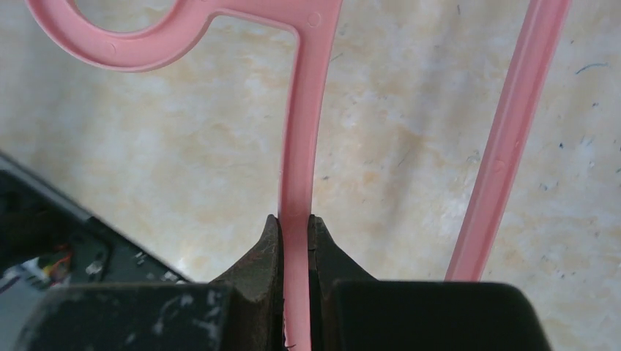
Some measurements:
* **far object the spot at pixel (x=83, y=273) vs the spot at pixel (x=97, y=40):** The spot at pixel (x=83, y=273)
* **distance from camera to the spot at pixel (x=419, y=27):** 0.25 metres
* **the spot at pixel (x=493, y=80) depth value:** 0.25 metres
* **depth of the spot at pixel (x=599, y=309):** 0.26 metres
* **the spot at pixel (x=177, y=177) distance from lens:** 0.34 metres
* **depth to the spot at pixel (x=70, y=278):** 0.40 metres
